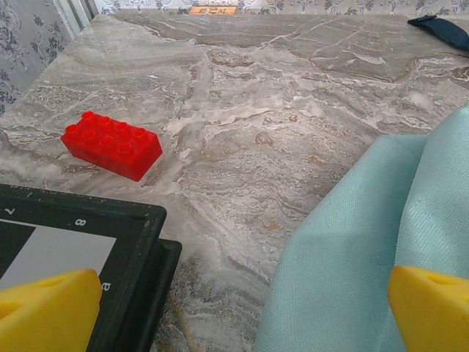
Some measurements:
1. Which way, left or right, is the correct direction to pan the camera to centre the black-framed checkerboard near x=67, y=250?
left
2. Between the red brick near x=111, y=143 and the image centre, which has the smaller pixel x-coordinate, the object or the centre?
the object
